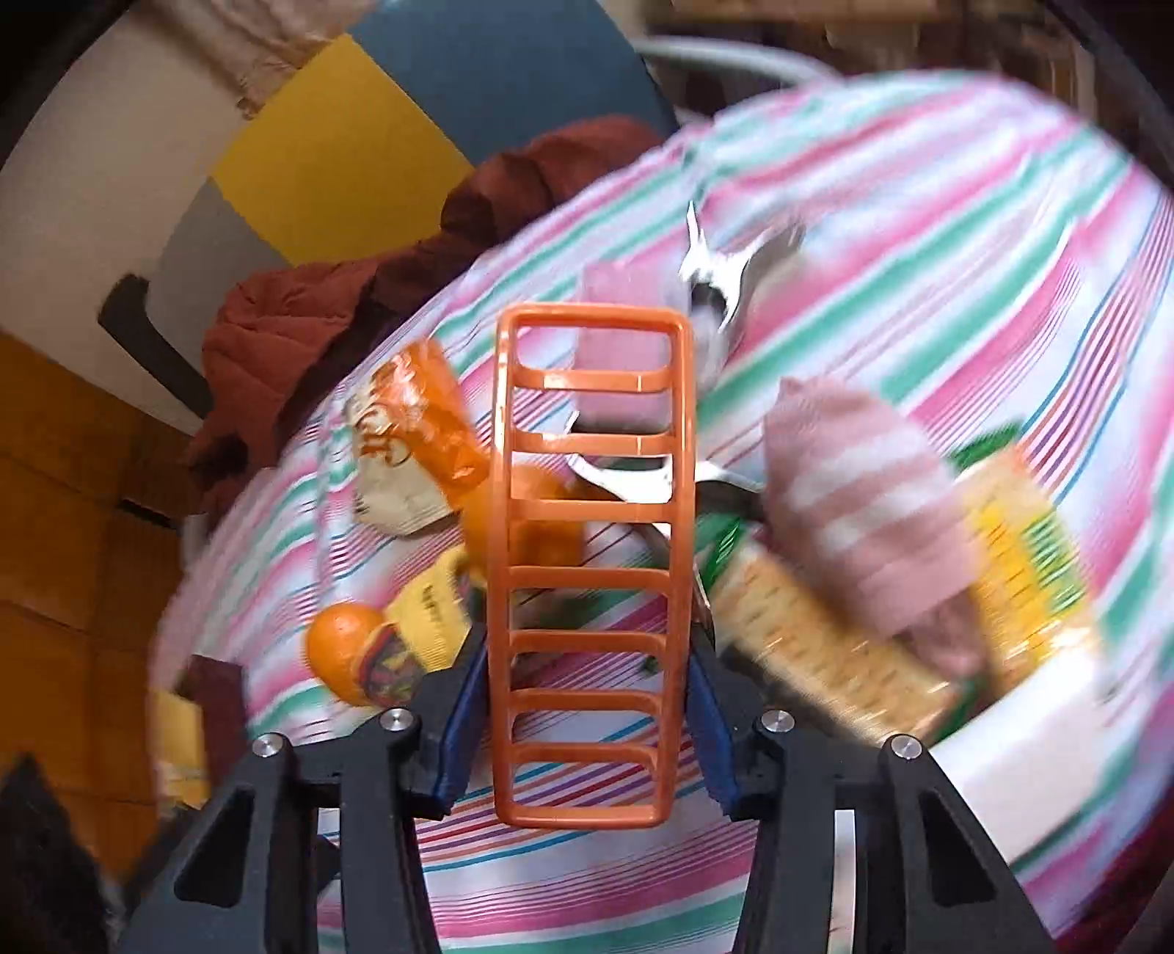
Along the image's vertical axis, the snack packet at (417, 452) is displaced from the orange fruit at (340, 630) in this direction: up.
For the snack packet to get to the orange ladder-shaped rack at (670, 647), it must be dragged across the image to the right.
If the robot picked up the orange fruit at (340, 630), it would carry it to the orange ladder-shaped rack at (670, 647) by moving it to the right in the frame.
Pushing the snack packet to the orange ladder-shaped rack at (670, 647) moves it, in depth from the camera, closer
